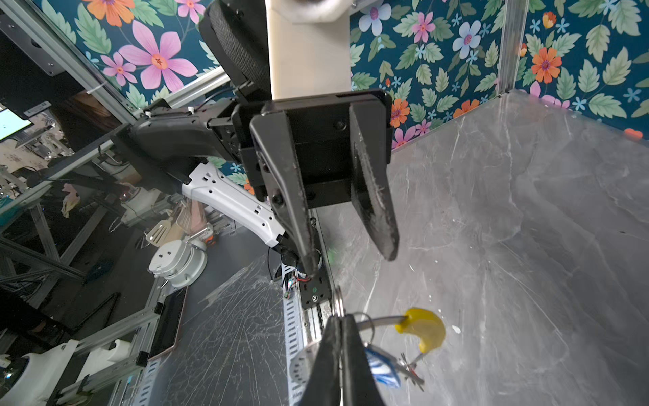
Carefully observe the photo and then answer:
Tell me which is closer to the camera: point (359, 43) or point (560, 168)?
point (560, 168)

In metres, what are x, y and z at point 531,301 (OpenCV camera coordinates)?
(0.314, 0.164, 0.375)

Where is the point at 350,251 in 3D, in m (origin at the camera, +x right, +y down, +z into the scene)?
(0.025, 0.128, 0.563)

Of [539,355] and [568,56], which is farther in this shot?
[568,56]

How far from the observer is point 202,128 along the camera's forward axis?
9.91 inches

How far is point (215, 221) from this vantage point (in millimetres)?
828

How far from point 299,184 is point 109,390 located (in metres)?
0.833

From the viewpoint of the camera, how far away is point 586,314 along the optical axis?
0.342m

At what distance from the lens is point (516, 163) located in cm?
55.0

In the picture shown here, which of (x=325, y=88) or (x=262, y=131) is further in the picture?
(x=325, y=88)

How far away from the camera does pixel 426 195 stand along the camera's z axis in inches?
23.10

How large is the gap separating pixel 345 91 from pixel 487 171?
1.787 ft

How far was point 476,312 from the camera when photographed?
1.291ft

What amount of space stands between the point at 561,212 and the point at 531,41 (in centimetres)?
49.5

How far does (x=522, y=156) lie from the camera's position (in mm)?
558

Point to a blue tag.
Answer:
(381, 366)

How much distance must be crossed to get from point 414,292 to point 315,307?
8.36 inches

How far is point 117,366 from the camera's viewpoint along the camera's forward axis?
1.860 ft
